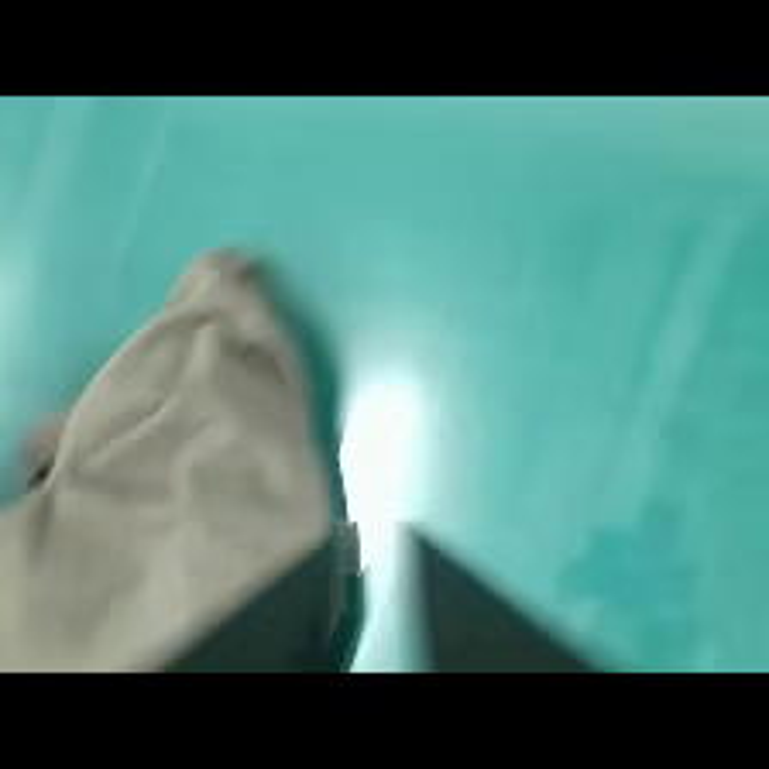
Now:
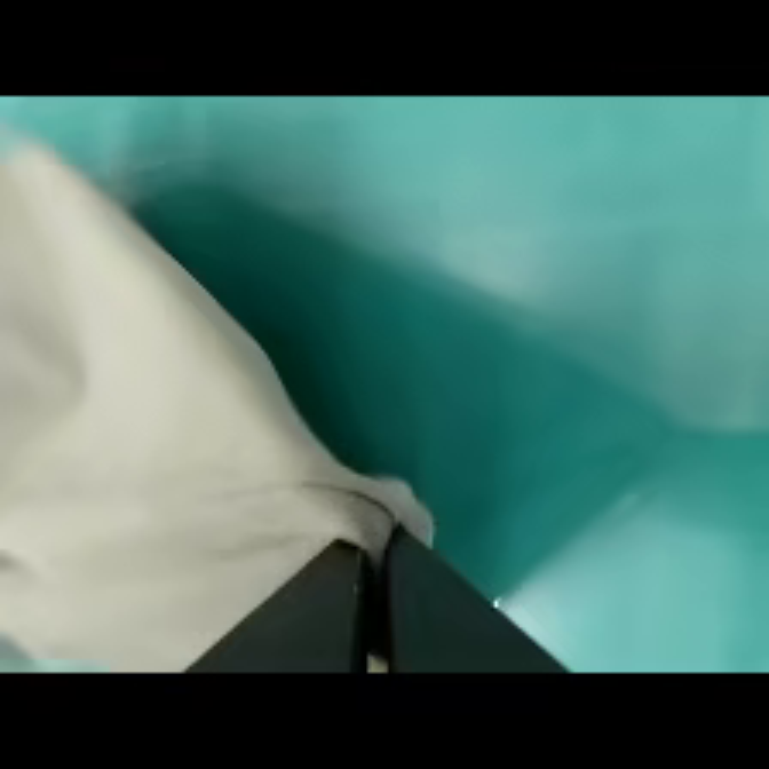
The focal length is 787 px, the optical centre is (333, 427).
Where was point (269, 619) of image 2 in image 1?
on the gripper
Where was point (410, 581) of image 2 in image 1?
on the gripper
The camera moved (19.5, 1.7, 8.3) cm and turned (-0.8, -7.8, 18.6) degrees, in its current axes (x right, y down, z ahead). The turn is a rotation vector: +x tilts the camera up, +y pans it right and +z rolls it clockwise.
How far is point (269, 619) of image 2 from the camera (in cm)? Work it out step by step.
In image 1: it moves with the camera, so can't triangulate
Depth by eye ≈ 12.0 cm
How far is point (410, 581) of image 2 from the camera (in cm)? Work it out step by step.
In image 1: it moves with the camera, so can't triangulate
Depth by eye ≈ 13.7 cm
